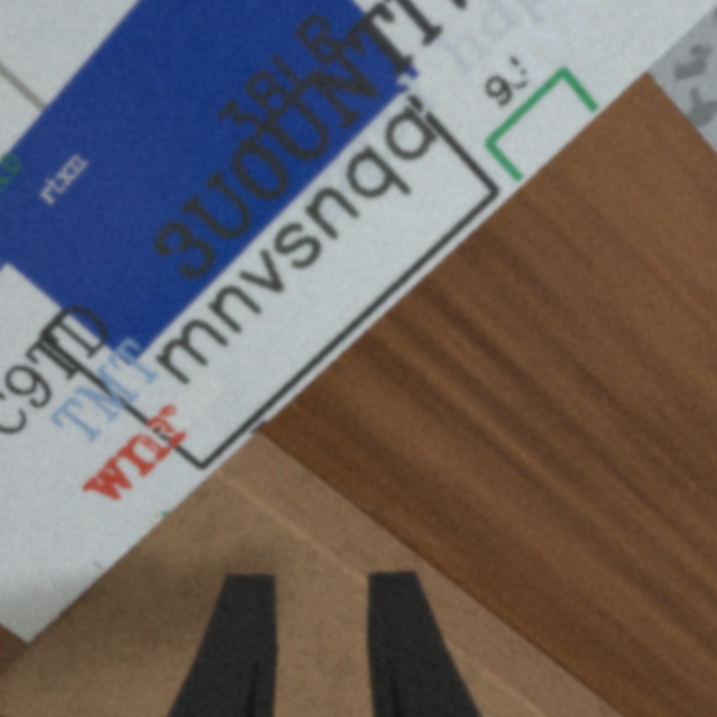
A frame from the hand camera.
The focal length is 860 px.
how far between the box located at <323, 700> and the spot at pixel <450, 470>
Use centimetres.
4.5 centimetres

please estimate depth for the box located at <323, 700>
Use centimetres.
14.3 centimetres

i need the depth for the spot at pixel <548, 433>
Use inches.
6.0 inches

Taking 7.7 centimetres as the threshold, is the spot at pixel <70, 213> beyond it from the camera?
yep

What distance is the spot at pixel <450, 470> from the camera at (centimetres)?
15.4 centimetres

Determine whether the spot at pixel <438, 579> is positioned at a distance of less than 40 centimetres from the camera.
yep

